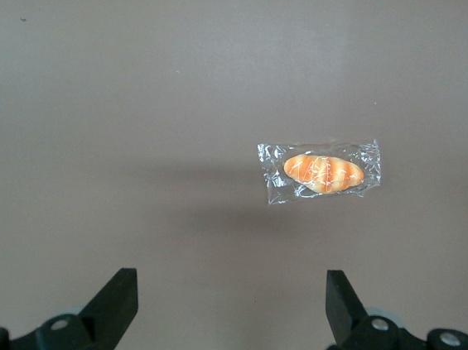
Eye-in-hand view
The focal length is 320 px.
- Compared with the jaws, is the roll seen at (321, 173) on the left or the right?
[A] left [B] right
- [B] right
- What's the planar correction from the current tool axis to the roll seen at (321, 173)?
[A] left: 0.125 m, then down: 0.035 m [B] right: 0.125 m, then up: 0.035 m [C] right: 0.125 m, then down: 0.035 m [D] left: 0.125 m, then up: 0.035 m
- [C] right: 0.125 m, then down: 0.035 m
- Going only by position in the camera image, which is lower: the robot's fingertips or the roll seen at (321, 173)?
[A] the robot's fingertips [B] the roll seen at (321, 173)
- [A] the robot's fingertips
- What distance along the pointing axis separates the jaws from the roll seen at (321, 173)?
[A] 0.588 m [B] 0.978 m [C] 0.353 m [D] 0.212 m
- [C] 0.353 m
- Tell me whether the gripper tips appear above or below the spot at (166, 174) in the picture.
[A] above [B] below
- [B] below
